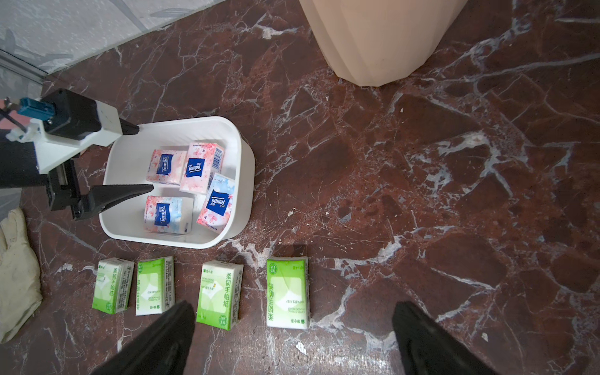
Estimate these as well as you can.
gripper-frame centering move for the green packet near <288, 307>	0.006 metres left / 0.144 metres down
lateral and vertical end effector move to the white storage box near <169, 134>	0.205 metres left / 0.007 metres up
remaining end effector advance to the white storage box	0.282 metres
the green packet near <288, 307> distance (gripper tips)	0.177 metres
